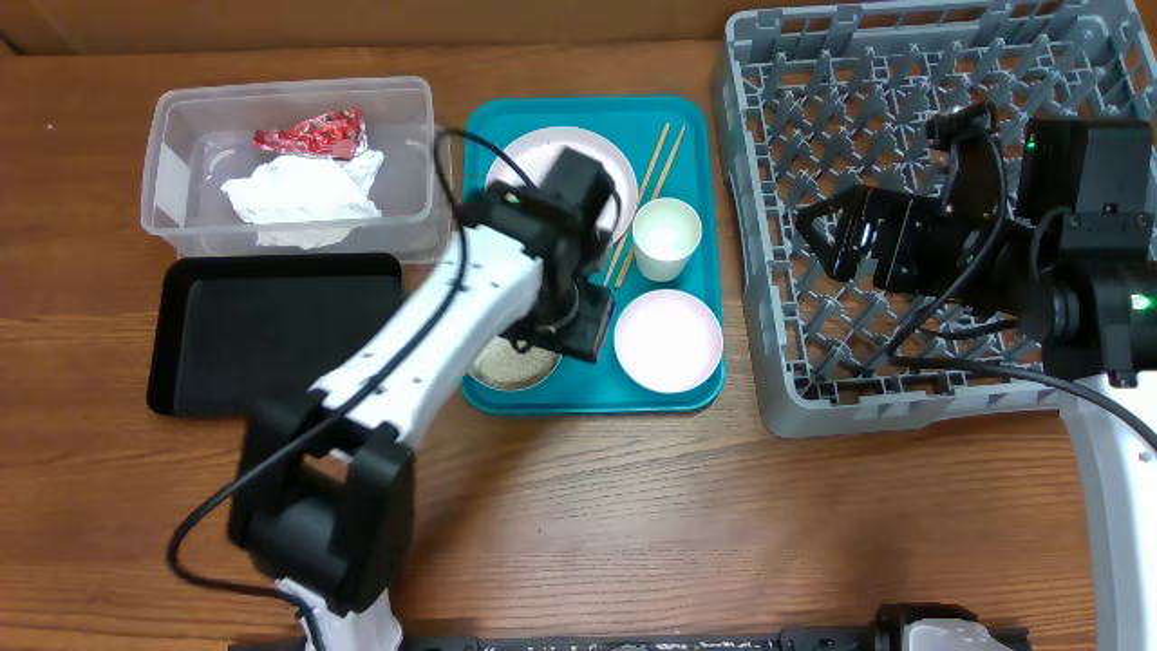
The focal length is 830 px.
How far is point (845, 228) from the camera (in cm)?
56.7
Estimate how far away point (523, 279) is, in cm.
55.4
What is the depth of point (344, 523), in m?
0.444
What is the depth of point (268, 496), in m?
0.455
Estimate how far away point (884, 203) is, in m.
0.565
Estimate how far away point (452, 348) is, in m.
0.499
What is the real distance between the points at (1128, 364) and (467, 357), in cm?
36.5
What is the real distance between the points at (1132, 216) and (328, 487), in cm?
48.3
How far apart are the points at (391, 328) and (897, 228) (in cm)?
33.8
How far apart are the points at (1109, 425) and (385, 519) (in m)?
0.375
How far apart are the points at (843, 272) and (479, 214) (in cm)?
25.6
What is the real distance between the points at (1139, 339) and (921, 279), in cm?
17.1
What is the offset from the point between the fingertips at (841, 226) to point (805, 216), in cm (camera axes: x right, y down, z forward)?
-4.0, -0.4, -3.8
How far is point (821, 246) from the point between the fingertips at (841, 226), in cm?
6.8
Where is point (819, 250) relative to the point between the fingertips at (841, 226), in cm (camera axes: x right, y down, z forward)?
-3.6, 2.5, -6.3
